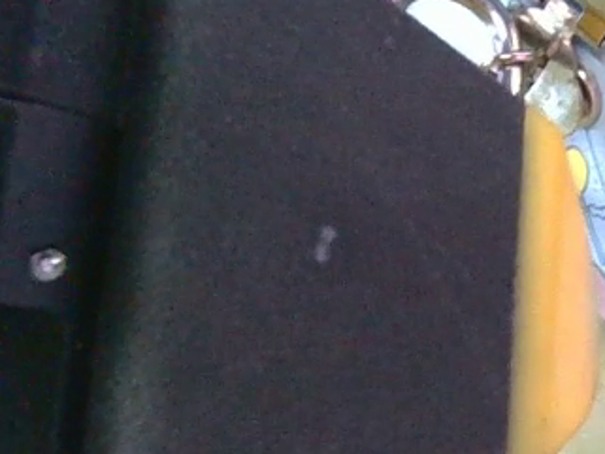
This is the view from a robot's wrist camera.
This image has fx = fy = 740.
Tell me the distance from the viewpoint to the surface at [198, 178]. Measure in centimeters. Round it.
5 centimeters
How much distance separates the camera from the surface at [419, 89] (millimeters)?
63 millimeters
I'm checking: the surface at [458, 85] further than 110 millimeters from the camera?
no
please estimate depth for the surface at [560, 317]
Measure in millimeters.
64 millimeters
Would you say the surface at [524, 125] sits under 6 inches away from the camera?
yes
